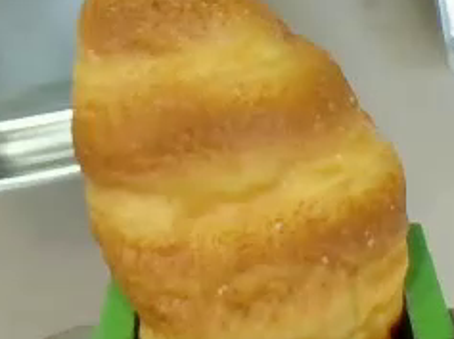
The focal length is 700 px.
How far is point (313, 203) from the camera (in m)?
0.11
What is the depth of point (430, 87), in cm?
32.5
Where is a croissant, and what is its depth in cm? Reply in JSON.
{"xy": [236, 217], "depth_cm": 11.2}
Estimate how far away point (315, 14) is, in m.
0.32
